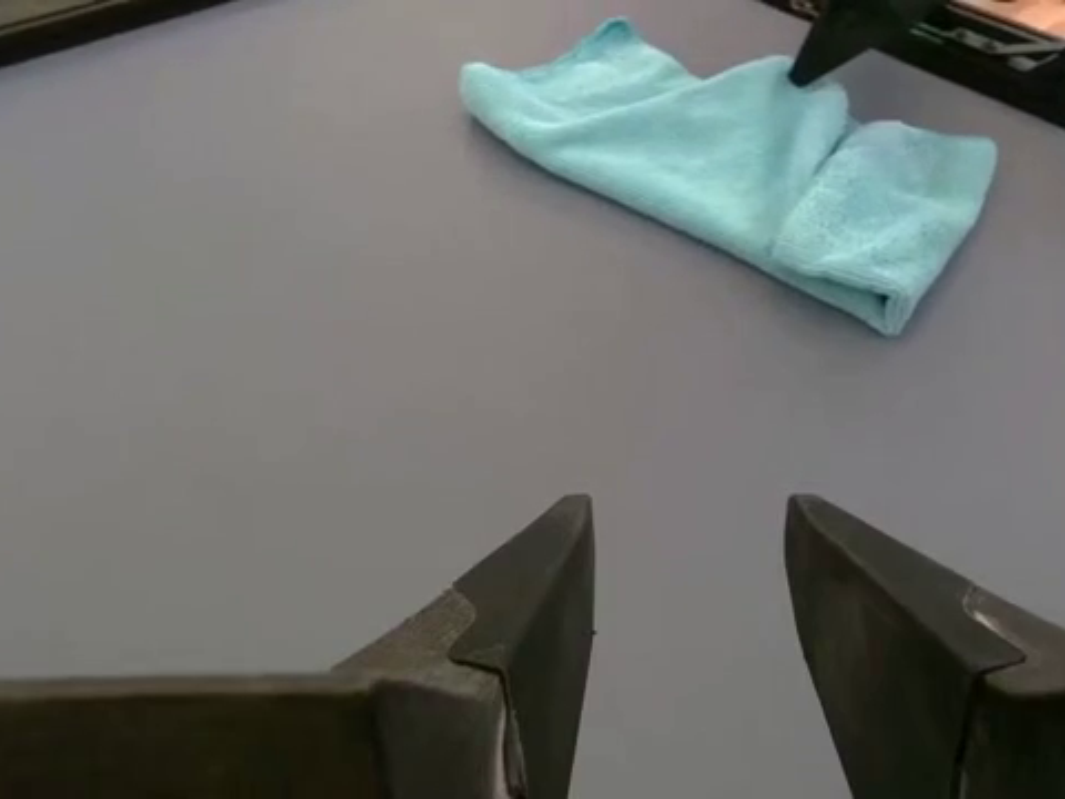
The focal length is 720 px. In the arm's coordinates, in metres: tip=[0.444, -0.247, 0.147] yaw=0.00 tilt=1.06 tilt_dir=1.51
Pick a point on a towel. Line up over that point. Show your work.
Towel: at (751, 165)
Where the gripper would land: (610, 775)
Error right in the image ≈ 0.074 m
Error up in the image ≈ 0.313 m
Image right, in the arm's axes = (cos(yaw), sin(yaw)) = (cos(0.00), sin(0.00)) = (1.000, 0.000)
Image up, in the arm's axes = (-sin(yaw), cos(yaw)) = (0.000, 1.000)
Move = error right · image right + error up · image up = 0.074 · (1.000, 0.000) + 0.313 · (0.000, 1.000) = (0.074, 0.313) m
New position = tip + move = (0.444, -0.247) + (0.074, 0.313) = (0.518, 0.066) m
Length of the move = √(0.074² + 0.313²) = 0.322 m
Already lined up (within 0.02 m)? 0.322 ≥ 0.02, so no
